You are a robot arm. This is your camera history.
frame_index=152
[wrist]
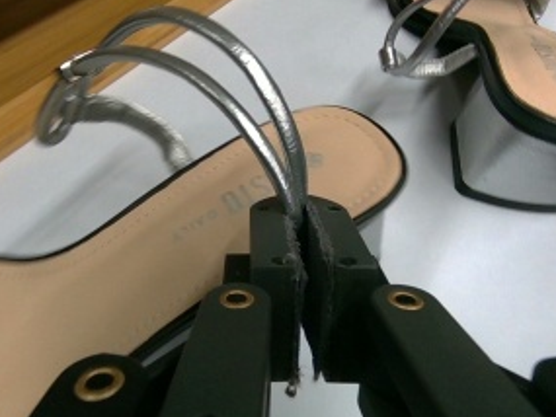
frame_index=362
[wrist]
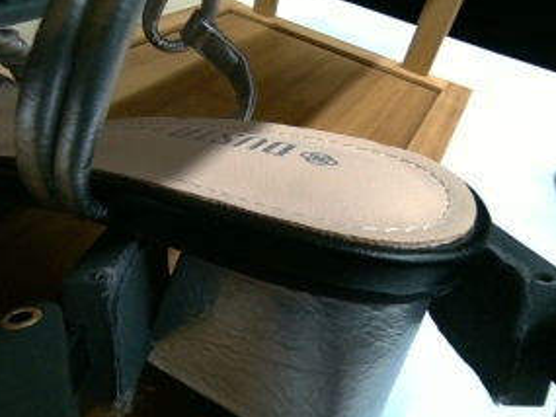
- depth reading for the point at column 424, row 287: 67 mm
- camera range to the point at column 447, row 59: 391 mm
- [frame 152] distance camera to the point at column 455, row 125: 223 mm
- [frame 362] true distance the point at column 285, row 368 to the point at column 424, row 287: 27 mm
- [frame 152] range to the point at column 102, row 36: 251 mm
